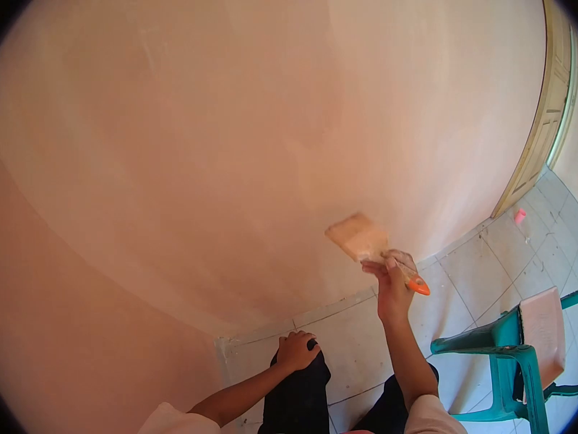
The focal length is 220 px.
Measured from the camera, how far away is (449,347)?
1.806 ft

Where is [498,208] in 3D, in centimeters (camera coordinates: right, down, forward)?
(125.7, -5.8, 88.7)

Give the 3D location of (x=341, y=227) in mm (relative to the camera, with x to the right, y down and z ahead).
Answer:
(99, 19, 409)

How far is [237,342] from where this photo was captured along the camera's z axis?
898 mm

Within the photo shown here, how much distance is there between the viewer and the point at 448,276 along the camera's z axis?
0.872 meters

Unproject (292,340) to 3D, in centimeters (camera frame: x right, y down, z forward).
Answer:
(0.8, 36.2, 58.5)

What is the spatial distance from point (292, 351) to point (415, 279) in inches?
15.87

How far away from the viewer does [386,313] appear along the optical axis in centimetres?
34.8

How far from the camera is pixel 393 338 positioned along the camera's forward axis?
34.4 centimetres

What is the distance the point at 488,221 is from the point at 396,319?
1232 mm

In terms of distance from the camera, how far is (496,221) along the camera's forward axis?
0.951 m

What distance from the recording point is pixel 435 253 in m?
0.924

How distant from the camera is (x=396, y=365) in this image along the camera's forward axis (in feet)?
1.158

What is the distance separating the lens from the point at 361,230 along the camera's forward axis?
39.9cm

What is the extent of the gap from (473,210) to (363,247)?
0.857 meters
